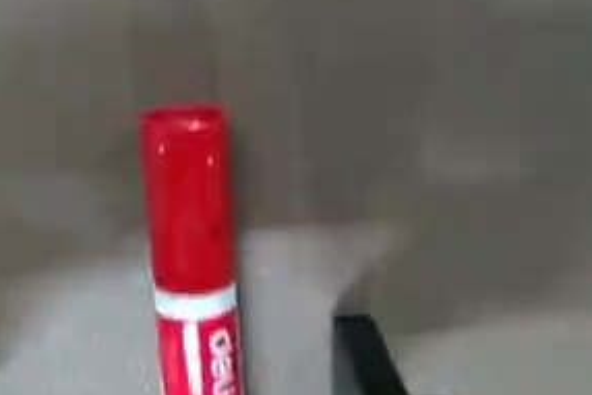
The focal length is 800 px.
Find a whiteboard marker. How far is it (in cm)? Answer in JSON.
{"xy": [185, 172], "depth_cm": 13.4}
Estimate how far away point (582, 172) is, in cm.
13.8
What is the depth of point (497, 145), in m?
0.139
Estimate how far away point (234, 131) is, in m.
0.142
